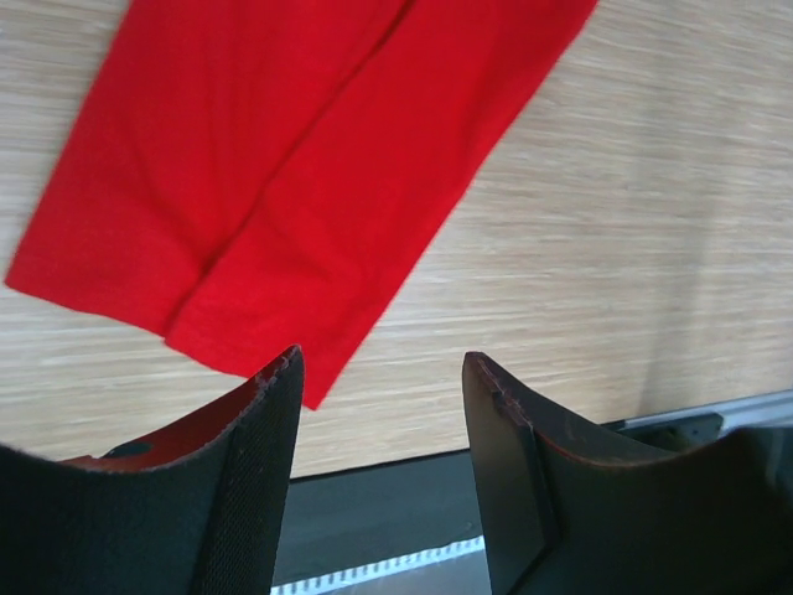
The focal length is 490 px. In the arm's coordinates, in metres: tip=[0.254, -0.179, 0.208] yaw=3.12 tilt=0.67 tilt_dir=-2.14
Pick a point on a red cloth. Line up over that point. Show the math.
Red cloth: at (243, 210)
Spot straight below the gripper: (277, 242)
Gap right in the image ≈ -0.019 m
Gap up in the image ≈ 0.023 m
Image right, in the arm's axes = (cos(yaw), sin(yaw)) = (cos(3.12), sin(3.12)) = (-1.000, 0.022)
Image up, in the arm's axes = (-sin(yaw), cos(yaw)) = (-0.022, -1.000)
Move = gap right × image right + gap up × image up = -0.019 × (-1.000, 0.022) + 0.023 × (-0.022, -1.000) = (0.018, -0.023) m
Goal = tip + move = (0.254, -0.179) + (0.018, -0.023) = (0.272, -0.202) m
Length of the move = √(0.018² + (-0.023)²) = 0.029 m
Lined up already (within 0.02 m)? 0.029 ≥ 0.02, so no
